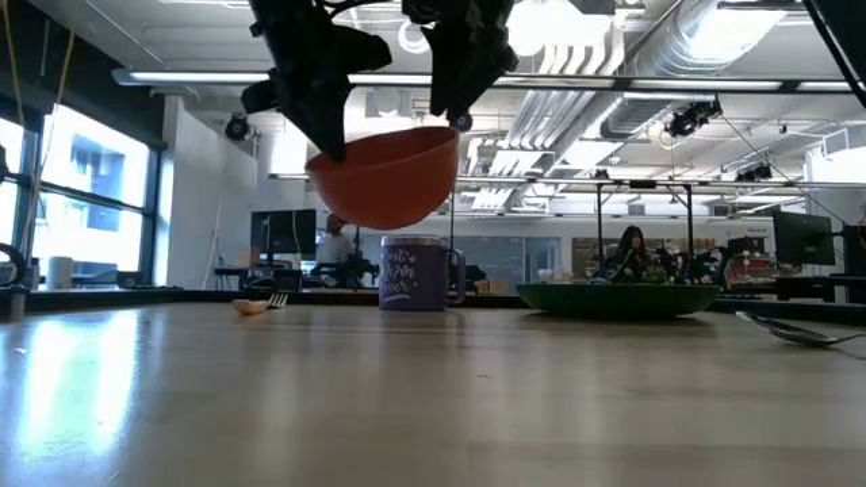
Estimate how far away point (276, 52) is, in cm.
41.5
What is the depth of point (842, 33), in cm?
40.0
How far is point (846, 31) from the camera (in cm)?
39.6
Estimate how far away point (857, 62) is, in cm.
39.9
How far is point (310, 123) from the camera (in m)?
0.440
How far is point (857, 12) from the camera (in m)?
0.381
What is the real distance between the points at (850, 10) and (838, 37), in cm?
2.5
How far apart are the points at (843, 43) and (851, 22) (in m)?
0.020
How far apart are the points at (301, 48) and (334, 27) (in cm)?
4.7
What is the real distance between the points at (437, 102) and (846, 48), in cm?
37.5
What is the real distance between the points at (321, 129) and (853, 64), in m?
0.498
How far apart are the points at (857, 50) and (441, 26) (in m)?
0.372
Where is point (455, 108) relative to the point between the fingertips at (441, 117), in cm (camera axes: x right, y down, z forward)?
1.5, -1.3, 1.3
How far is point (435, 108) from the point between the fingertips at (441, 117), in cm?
2.5
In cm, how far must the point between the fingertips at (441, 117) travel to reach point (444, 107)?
2.9
